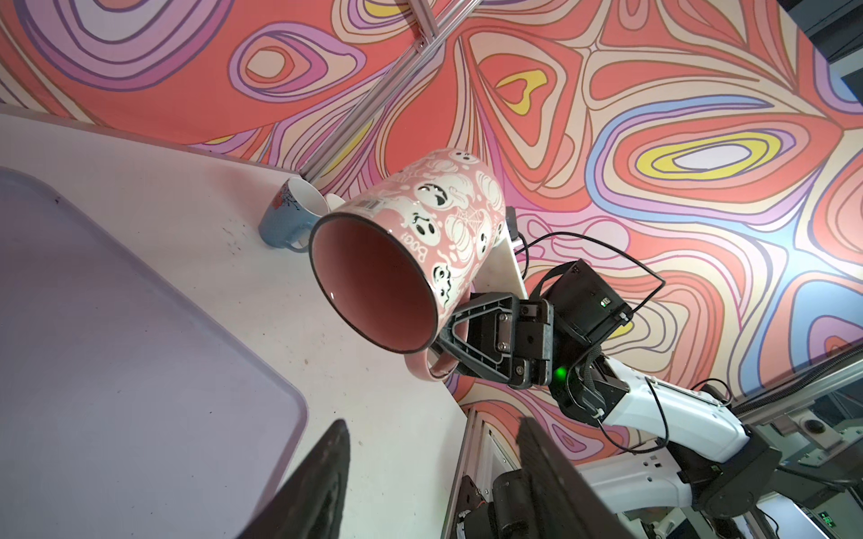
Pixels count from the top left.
Looking down the gripper's axis, how far ahead of the tips is the lilac tray at (151, 421) (m)?
0.124 m along the approach axis.
I'm aiming for the lilac tray at (151, 421): left or right from here?
Looks like left.
